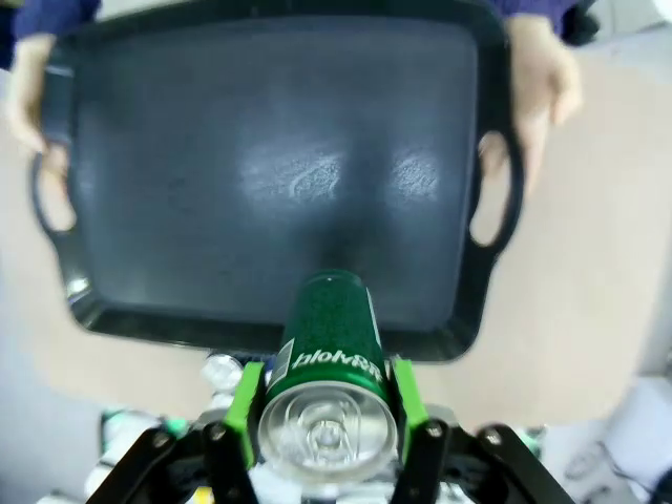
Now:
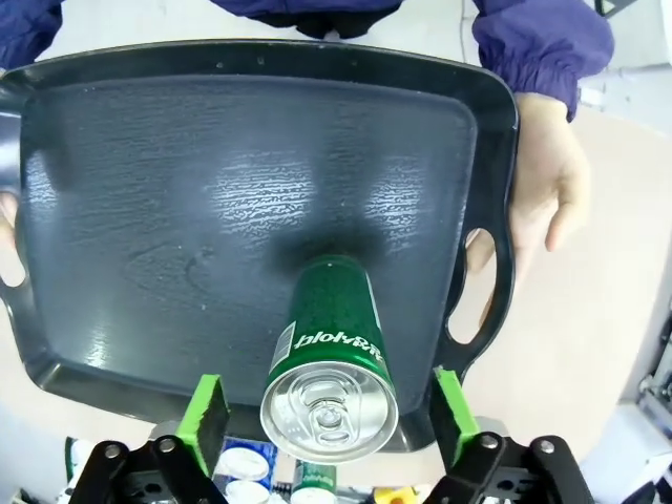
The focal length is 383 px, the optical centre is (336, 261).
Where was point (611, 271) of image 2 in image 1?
[622, 205]
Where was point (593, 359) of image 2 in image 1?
[614, 296]
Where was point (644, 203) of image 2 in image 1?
[646, 140]
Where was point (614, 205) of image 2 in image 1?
[617, 141]
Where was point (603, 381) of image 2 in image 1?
[626, 320]
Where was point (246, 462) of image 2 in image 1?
hidden
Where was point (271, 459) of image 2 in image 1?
hidden
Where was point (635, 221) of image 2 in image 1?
[640, 157]
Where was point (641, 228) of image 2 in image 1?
[646, 164]
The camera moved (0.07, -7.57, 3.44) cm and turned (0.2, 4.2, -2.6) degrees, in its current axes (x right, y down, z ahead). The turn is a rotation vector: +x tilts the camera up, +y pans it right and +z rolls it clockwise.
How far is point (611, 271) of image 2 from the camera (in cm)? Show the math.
Match in image 1: (622, 205)
Lens distortion: too large to triangulate
Estimated depth ≈ 44.0 cm
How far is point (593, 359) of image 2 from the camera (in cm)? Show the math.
Match in image 1: (614, 296)
Lens distortion: too large to triangulate
Estimated depth ≈ 48.3 cm
